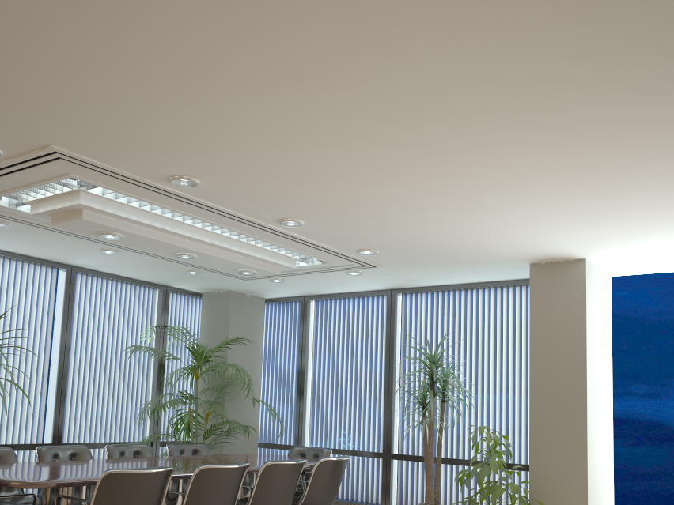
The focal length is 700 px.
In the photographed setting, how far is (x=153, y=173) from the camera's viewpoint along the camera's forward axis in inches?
206

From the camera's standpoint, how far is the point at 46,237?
24.2ft

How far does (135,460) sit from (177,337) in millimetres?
2950

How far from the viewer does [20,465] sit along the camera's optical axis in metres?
5.79

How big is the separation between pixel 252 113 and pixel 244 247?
3333 mm

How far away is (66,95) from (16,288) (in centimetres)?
510

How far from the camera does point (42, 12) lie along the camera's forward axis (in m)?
3.15

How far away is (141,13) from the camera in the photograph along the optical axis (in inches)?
124

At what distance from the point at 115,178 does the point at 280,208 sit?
4.59 ft

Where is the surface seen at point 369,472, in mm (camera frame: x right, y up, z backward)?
(452, -3074, -9546)

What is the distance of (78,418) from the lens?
879cm

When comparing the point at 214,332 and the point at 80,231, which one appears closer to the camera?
the point at 80,231

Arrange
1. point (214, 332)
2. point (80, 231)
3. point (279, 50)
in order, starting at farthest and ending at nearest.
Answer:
point (214, 332) > point (80, 231) > point (279, 50)

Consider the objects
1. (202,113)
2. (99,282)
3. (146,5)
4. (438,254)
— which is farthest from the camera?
(99,282)

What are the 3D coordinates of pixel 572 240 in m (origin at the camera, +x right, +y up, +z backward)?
(2.25, 0.10, -6.80)

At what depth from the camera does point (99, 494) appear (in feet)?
15.8

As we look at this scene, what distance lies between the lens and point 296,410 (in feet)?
33.7

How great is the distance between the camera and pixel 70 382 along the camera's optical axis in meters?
8.74

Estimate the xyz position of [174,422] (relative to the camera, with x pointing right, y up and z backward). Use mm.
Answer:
(-2420, -2526, -10115)

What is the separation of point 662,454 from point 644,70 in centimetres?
3128

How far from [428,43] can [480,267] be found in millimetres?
5093

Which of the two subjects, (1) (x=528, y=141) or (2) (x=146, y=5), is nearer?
(2) (x=146, y=5)

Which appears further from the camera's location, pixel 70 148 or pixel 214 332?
pixel 214 332
